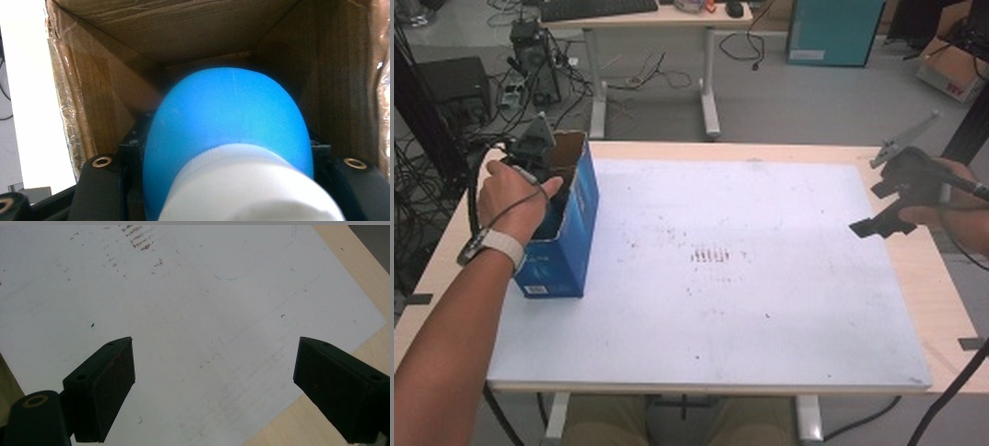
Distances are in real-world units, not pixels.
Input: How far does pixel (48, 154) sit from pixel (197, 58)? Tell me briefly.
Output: Around 23.4 centimeters, point to point.
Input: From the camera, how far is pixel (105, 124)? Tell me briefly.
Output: About 7.7 centimeters.
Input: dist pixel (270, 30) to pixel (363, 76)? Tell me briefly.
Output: Best guess: 8.5 centimeters.
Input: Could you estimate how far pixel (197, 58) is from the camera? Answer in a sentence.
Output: I'd say 19.9 centimeters.
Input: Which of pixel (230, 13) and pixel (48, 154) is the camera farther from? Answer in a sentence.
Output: It would be pixel (48, 154).
